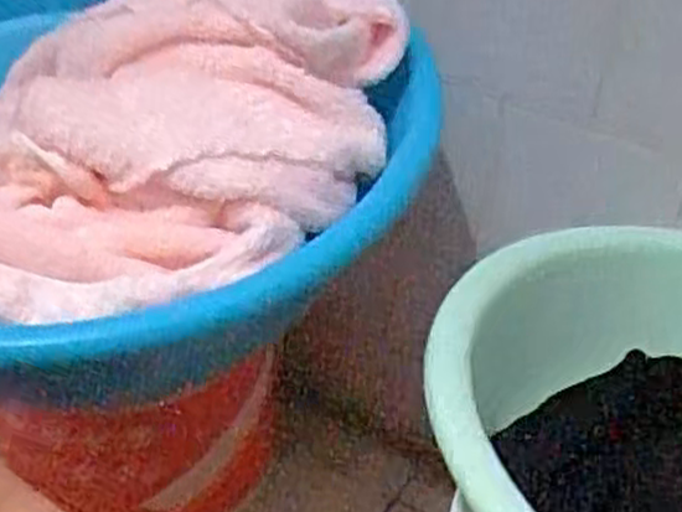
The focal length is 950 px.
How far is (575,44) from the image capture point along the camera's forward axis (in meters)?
0.744

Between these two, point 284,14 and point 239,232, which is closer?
point 239,232

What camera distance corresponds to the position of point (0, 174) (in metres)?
0.544

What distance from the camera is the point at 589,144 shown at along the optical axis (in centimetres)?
89.8

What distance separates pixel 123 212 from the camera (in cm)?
52.8

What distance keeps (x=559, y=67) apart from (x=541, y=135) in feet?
0.478

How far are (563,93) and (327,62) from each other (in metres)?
0.353

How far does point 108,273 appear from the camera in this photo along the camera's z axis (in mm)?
498

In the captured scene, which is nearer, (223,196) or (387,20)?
(223,196)

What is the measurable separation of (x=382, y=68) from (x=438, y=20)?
208 millimetres

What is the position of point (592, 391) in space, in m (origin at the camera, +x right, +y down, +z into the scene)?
(0.151, 0.081, 0.575)

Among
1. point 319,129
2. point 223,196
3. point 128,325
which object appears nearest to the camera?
point 128,325

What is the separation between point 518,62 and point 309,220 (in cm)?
37.5

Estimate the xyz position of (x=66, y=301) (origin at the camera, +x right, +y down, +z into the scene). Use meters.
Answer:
(-0.142, 0.024, 0.489)

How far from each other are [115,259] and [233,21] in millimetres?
168

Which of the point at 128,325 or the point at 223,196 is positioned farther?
the point at 223,196

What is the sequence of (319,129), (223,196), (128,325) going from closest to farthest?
(128,325), (223,196), (319,129)

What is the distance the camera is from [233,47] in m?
0.567

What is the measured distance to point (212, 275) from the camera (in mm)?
480

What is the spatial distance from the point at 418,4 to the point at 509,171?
298 mm

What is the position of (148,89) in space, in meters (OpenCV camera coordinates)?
(-0.113, -0.097, 0.558)

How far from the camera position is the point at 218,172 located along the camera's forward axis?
0.502 metres

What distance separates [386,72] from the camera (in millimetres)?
611
